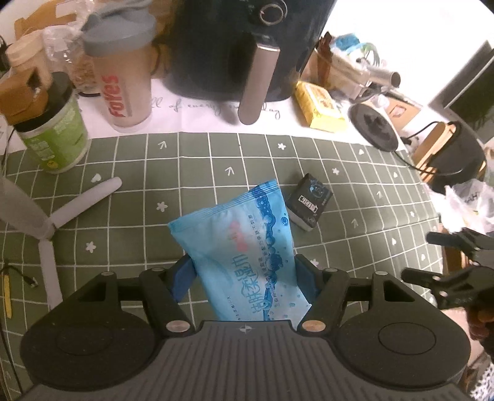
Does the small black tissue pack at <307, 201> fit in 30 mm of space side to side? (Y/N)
N.
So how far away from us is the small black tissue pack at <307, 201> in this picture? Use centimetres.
31.0
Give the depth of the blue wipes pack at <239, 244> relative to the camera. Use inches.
5.4
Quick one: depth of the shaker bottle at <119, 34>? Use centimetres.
16.2
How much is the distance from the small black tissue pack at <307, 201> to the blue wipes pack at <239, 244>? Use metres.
0.197
